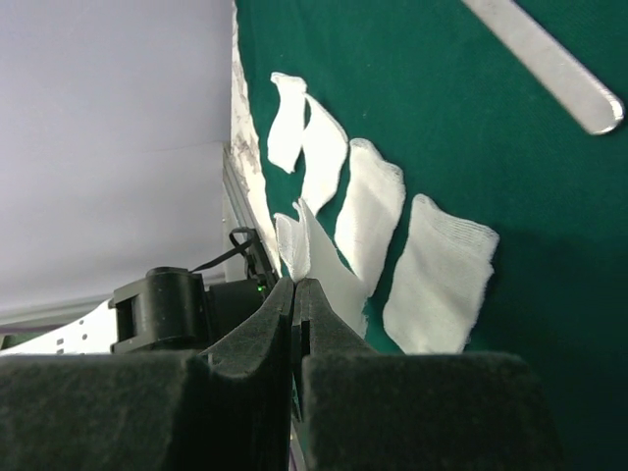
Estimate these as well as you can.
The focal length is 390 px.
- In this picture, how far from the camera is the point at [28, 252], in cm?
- 59.7 cm.
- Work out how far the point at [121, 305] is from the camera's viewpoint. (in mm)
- 361 mm.
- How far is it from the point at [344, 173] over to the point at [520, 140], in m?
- 0.113 m.
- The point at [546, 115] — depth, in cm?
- 10.3 cm.
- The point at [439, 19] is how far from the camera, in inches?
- 5.4 in.
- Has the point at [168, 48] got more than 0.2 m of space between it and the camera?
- Yes.
